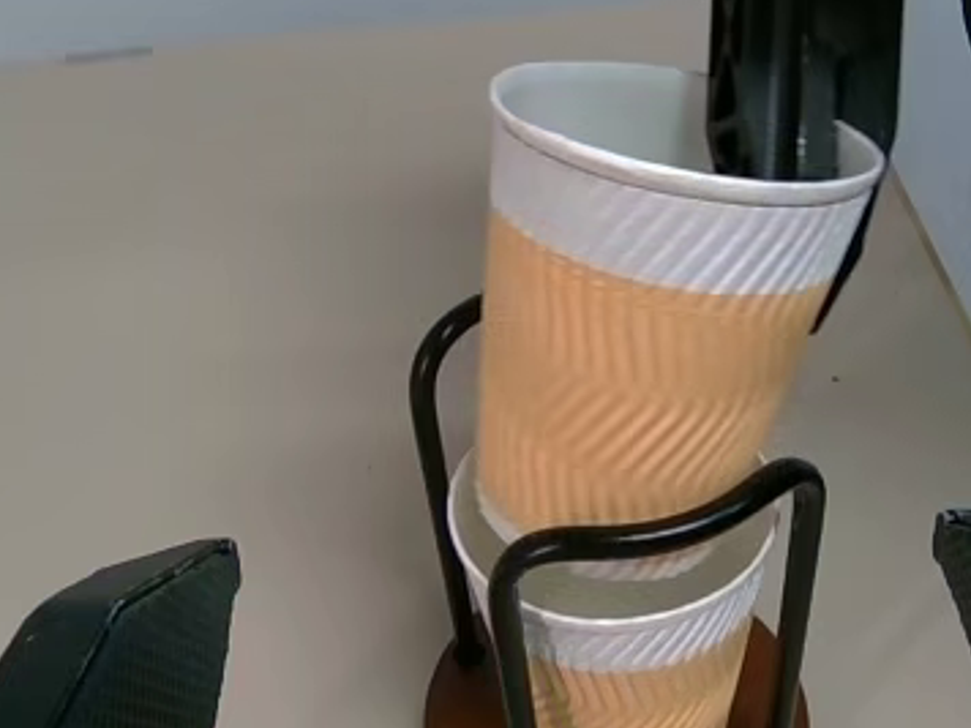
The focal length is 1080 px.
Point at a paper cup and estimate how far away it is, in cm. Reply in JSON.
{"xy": [655, 287], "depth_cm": 17.8}
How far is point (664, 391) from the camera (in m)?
0.191
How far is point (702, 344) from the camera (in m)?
0.184
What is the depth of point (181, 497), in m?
0.356
